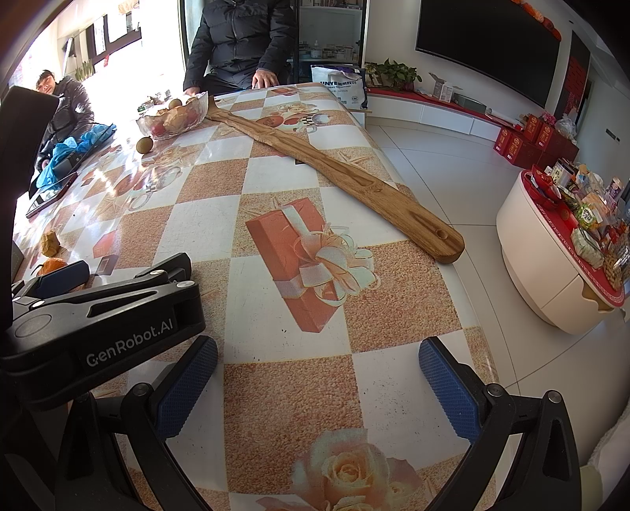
### I want to know how far pixel x=435, y=202 is from the camera. I need it in cm.
105.8 centimetres.

### Find the difference in distance from the camera, pixel x=495, y=214 versus pixel x=354, y=137. I need it in cm.
80.6 centimetres.

### What depth would a depth sensor at the camera report for pixel x=492, y=202 in cm?
111.3 centimetres.

### pixel x=139, y=182 vs pixel x=128, y=303, which is further away
Pixel x=139, y=182.

